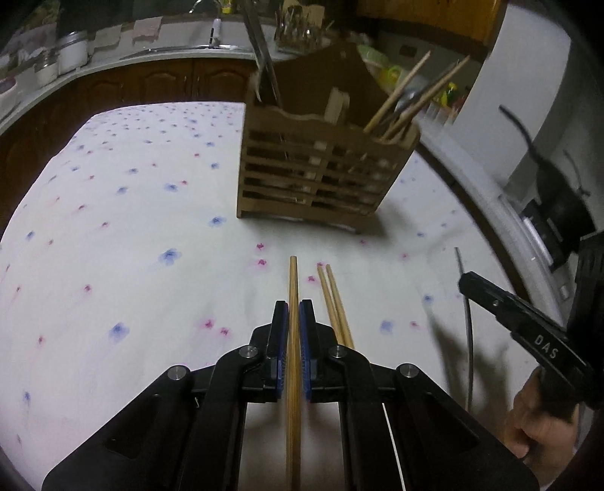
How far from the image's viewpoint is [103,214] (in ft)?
0.617

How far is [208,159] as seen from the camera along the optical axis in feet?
0.921

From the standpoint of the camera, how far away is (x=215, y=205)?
23.4 centimetres

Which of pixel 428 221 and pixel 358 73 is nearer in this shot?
pixel 358 73

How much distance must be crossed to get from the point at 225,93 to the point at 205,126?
2.877ft

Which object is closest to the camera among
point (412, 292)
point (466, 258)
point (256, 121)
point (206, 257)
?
point (256, 121)

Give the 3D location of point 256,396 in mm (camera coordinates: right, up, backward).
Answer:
(-11, -47, -63)

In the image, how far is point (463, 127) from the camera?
0.629 metres

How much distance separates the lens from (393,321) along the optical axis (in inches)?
7.77

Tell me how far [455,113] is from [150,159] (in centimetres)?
107.9

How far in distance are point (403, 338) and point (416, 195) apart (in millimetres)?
268

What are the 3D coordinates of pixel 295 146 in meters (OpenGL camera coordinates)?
(0.003, 0.081, -0.174)

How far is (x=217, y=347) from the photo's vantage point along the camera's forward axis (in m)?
0.151

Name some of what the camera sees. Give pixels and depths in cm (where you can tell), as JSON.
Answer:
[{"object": "white cloth", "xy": [125, 234], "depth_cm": 18.3}, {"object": "wooden chopstick", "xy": [293, 280]}, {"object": "wooden slatted utensil holder", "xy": [321, 170], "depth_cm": 19.3}]

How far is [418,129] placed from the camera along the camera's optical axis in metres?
0.162

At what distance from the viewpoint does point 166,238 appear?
7.67 inches

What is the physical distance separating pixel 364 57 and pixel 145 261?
1.720 m

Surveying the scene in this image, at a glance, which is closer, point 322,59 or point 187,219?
point 322,59
